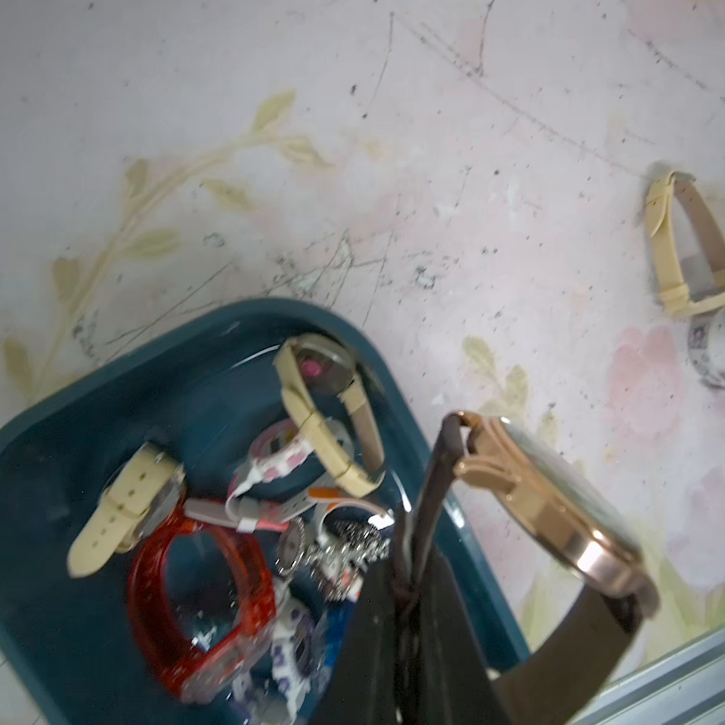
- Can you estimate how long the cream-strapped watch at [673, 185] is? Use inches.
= 3.0
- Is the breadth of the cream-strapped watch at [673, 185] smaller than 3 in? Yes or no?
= Yes.
